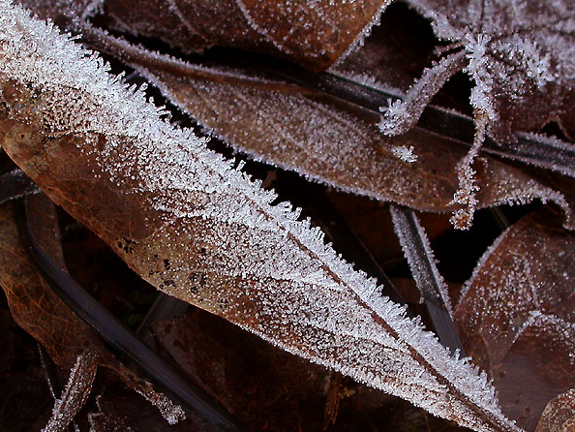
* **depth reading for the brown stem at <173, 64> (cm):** 9.7
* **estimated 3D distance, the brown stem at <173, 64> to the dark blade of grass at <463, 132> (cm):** 3.2
